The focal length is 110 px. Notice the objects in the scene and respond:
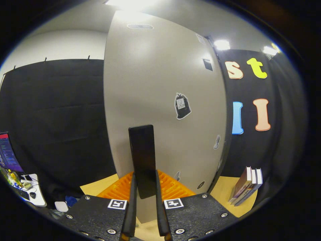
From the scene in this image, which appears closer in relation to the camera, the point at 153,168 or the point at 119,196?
the point at 119,196

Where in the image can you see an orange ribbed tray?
[171, 189]

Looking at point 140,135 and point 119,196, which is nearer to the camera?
point 119,196

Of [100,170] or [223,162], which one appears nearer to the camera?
[223,162]

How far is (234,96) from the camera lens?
75.3cm

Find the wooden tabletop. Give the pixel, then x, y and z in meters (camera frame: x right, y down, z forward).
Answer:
(224,190), at (0.451, 0.514, 0.480)

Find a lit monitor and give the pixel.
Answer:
(5, 152)

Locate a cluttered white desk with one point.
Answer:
[37,197]

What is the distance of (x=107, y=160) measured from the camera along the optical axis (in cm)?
101.0

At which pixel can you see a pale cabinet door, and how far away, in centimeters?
(161, 100), 16.0 centimeters

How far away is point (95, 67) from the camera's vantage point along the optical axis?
3.125ft

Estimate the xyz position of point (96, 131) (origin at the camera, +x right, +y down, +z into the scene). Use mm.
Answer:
(-641, 125, 958)

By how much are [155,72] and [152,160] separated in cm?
14.3

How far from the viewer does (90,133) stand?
908 millimetres

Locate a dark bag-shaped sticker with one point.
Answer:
(182, 106)

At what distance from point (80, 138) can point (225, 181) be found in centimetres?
132.2

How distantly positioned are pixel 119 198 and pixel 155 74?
0.185 meters

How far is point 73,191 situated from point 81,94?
1.212m

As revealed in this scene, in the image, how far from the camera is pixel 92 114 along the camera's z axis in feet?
3.085

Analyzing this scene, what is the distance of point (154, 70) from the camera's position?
150 millimetres

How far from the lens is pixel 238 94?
0.729 meters

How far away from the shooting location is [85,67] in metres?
0.861

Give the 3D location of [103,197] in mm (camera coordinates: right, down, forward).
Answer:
(-51, 82, 67)
